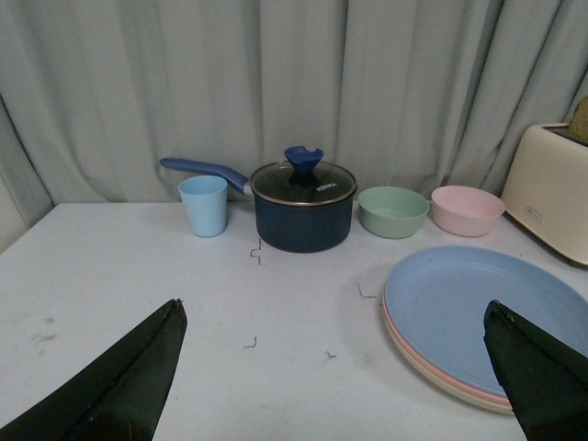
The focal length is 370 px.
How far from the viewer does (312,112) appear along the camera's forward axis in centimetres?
59.7

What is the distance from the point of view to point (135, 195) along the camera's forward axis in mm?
685

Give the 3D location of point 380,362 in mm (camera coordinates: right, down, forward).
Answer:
(93, 147, 392)

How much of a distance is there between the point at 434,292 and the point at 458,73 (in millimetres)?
348

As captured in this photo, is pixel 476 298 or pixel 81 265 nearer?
pixel 476 298

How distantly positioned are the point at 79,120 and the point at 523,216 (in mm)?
759

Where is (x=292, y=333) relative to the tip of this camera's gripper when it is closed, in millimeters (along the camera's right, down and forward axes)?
(-10, 105, 325)

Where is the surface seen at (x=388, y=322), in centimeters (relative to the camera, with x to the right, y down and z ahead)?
(10.4, 10.7, 40.4)

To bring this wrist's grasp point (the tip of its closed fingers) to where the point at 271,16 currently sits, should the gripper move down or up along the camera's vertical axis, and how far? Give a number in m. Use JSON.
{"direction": "up", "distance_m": 0.312}

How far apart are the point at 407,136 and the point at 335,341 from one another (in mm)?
393

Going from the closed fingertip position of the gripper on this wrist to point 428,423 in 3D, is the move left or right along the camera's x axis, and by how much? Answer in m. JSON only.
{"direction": "right", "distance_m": 0.115}

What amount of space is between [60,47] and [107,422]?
635 mm

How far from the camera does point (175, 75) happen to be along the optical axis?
0.55 m

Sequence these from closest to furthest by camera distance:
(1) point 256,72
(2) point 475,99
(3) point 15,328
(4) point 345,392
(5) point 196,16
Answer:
(4) point 345,392 < (3) point 15,328 < (5) point 196,16 < (1) point 256,72 < (2) point 475,99

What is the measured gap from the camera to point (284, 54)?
0.54 meters

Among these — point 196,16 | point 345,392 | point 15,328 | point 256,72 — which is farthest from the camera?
point 256,72

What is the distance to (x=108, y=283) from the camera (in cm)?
50.8

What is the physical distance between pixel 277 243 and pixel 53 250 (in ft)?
1.16

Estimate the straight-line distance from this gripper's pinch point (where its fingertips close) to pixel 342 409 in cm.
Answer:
29.1

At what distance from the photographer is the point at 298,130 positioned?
0.61 metres

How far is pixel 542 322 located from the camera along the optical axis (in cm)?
42.7

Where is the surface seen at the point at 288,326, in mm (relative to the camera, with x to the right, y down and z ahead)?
(-7, 120, 437)

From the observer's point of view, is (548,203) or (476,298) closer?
(476,298)

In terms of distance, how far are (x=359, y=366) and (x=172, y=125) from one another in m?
0.47

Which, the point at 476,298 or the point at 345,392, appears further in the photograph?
the point at 476,298

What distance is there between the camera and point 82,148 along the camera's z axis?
62.3cm

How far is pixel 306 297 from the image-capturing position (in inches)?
18.97
